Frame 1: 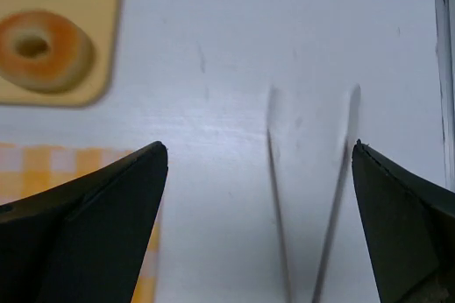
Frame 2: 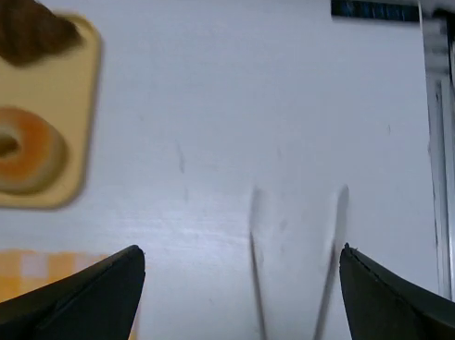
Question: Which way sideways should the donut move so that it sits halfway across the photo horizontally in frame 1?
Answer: right

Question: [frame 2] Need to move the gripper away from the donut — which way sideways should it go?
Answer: right

